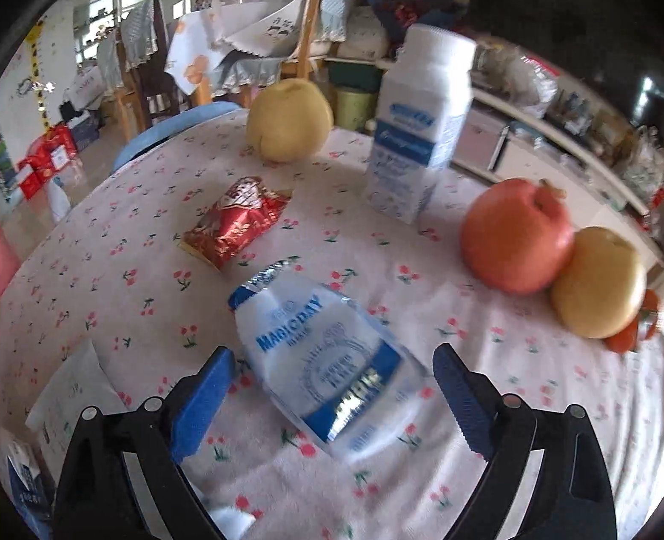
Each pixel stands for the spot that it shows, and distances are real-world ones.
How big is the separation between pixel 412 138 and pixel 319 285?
0.327 feet

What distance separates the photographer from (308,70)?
3.220 feet

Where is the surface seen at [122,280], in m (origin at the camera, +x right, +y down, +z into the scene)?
(-0.146, 0.006, 0.140)

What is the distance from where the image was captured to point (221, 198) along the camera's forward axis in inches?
6.03

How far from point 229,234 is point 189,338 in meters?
0.063

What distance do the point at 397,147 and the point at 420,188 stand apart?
30 mm

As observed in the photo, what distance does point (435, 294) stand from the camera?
5.76 inches

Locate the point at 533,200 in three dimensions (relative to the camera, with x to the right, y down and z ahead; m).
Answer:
(0.115, -0.040, 0.113)

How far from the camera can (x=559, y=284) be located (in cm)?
13.0

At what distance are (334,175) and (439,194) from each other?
9.3cm

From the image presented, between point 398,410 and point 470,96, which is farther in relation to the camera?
point 470,96

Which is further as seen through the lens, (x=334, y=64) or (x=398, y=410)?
(x=334, y=64)

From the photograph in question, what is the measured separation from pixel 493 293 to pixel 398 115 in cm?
12.6

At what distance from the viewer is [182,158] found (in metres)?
0.239

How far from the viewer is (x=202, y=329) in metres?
0.126

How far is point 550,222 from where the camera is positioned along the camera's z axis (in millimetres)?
105

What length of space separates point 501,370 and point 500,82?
1191mm

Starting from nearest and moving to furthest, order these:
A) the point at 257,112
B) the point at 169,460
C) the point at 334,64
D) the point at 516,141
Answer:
the point at 169,460 → the point at 257,112 → the point at 516,141 → the point at 334,64

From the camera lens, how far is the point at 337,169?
8.75 inches

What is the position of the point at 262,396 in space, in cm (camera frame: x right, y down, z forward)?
(-3.2, 5.8, 10.8)

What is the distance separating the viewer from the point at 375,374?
0.094m

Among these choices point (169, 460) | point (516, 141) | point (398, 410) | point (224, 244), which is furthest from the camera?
point (516, 141)

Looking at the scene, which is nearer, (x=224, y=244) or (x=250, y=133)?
(x=224, y=244)
